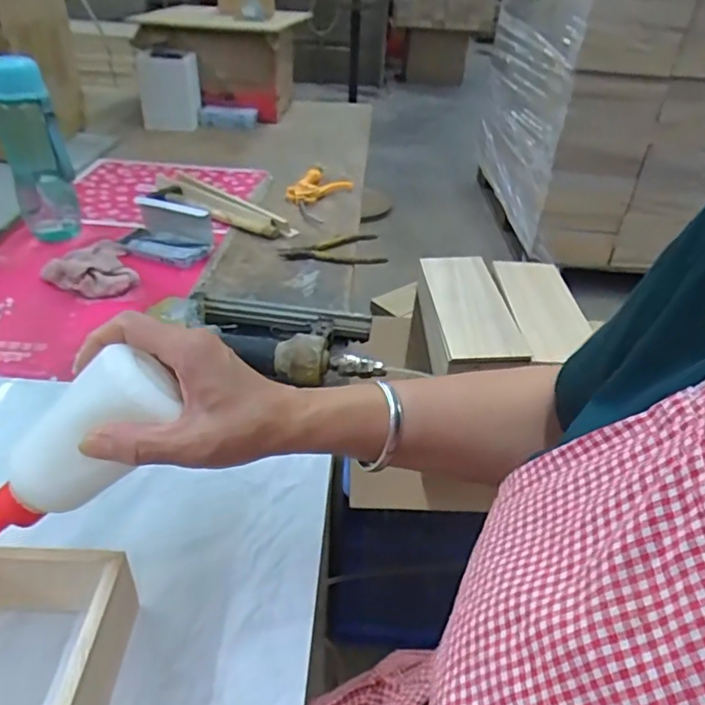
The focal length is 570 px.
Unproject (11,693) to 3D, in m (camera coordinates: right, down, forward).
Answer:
(-0.199, 0.199, 0.334)

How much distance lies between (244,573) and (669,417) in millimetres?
315

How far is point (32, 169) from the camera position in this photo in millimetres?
837

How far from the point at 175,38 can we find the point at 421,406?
1276 millimetres

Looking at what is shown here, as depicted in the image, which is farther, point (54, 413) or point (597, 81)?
point (597, 81)

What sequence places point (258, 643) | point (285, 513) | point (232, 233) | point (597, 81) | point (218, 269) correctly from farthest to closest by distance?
point (597, 81)
point (232, 233)
point (218, 269)
point (285, 513)
point (258, 643)

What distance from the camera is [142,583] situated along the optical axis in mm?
397

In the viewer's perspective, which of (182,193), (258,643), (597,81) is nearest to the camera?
(258,643)

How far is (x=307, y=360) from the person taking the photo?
55.4 centimetres

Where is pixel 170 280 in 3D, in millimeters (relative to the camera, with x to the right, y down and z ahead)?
(-249, -98, 786)

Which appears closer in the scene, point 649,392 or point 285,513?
point 649,392

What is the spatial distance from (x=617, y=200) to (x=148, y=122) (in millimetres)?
1513

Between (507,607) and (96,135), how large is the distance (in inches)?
50.74

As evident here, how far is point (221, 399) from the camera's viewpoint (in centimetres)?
33.2

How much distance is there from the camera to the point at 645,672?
14.2cm

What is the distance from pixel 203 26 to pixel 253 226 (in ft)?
2.477

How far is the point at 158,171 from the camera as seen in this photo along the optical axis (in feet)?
3.555

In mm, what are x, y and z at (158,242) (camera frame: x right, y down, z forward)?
(-280, -159, 830)

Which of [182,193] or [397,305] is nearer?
[182,193]

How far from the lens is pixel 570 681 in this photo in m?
0.155

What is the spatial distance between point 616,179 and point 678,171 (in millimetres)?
194

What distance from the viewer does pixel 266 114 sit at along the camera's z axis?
58.51 inches

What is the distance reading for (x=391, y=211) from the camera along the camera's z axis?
9.204 feet
